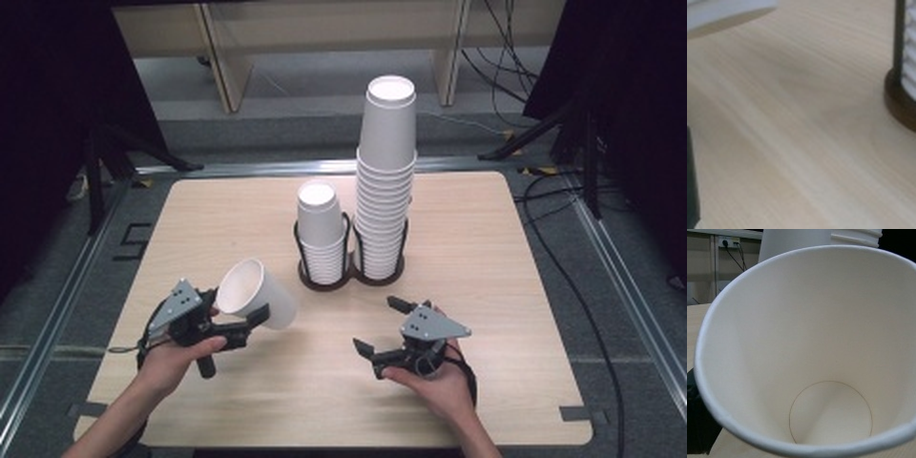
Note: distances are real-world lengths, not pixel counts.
> Judging from the image, how far is pixel (703, 64) from pixel (740, 78)? No need to be exact.
4 cm.
> Which sits in front relative to the camera, pixel (703, 64) or pixel (800, 98)?
Pixel (800, 98).
> 10 cm: is pixel (777, 203) farther than that from the camera? Answer yes or no.
Yes.
> Please report the distance between the lens and pixel (913, 12). No need to be exact.
22 cm.
> What depth would a depth sensor at the camera report for pixel (740, 78)? No need to be exact.
30 cm.
> Quick check: how far is pixel (753, 106) from pixel (913, 12)? No need to be exact.
11 cm.
